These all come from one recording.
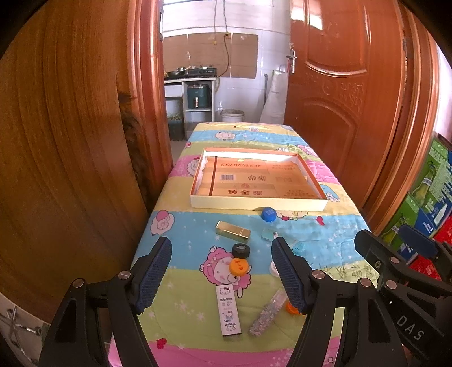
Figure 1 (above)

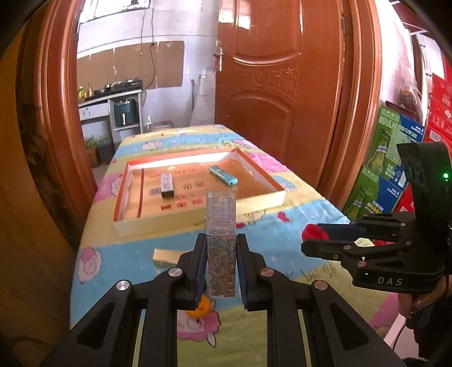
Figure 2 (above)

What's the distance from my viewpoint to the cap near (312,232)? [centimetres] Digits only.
16.4
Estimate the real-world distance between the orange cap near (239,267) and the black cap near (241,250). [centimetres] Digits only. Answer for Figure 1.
2.7
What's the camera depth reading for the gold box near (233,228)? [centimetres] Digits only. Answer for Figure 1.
30.1
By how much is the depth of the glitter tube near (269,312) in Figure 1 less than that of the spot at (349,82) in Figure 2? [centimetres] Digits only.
24.9
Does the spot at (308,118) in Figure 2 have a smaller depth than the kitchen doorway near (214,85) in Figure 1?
yes
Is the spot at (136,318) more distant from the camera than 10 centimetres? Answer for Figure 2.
no
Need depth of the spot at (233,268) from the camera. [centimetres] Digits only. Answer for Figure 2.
10.7
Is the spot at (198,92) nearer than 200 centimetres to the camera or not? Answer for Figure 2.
yes
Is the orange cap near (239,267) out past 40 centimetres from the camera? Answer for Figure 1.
no
